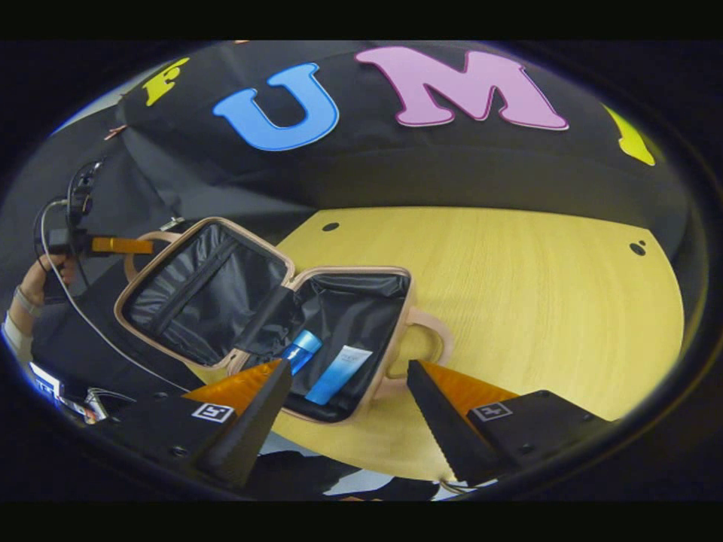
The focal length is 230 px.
**If I'm looking through this camera, how far away is the shiny cap @ (299, 348) in centimeters?**
about 33.9 cm

**Distance from camera to the light blue squeeze tube @ (336, 365): does it exceed 20 cm? Write 1 for yes and 0 for no.**
1

**Please tell me the depth of the surface at (280, 223) as seen from the camera. (in centimeters)**
about 70.4 cm

